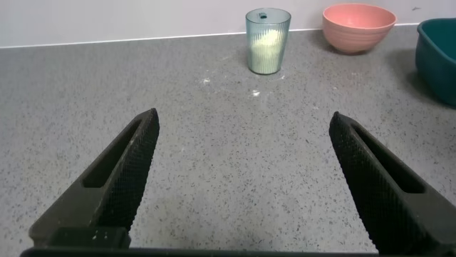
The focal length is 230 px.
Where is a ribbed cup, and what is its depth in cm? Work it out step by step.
Pixel: (263, 54)
Edge pixels: (248, 41), (286, 41)
Apparent size = 286 − 248 = 38 px
Actual size ≈ 7.1 cm
Depth = focal length × actual size ÷ apparent size = 230 × 7.1 ÷ 38 = 43.0 cm
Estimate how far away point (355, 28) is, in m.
0.45
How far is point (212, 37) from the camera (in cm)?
62.4
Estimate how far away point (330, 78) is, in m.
0.46
